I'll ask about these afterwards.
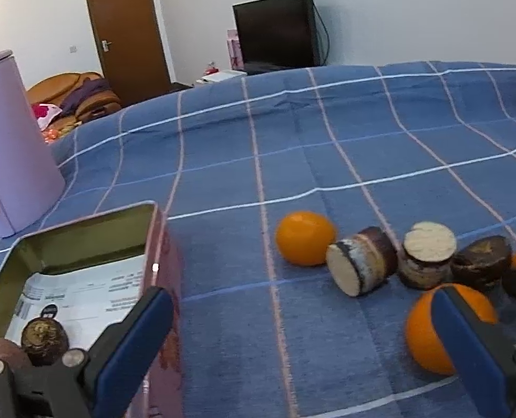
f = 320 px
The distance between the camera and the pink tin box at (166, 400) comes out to 5.0 inches.
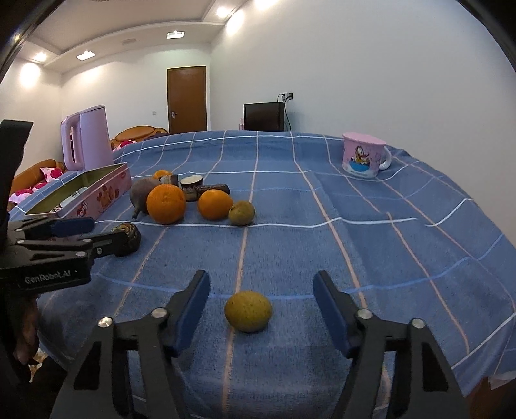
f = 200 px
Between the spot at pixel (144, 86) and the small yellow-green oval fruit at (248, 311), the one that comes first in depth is the small yellow-green oval fruit at (248, 311).
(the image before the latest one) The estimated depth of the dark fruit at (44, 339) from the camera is 6.5 inches.
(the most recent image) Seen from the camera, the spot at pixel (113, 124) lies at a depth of 115.2 inches.
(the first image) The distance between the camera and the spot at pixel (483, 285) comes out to 5.8 inches.
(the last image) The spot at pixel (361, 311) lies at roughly 2.8 inches from the camera.
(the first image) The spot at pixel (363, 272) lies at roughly 6.5 inches from the camera.
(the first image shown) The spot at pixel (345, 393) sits 5.2 inches from the camera.
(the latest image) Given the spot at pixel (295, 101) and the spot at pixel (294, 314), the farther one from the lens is the spot at pixel (295, 101).
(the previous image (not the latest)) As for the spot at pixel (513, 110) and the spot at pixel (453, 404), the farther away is the spot at pixel (513, 110).
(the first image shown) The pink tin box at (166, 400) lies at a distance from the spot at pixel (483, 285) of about 7.0 inches.
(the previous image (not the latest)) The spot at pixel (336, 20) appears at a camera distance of 55.7 inches.
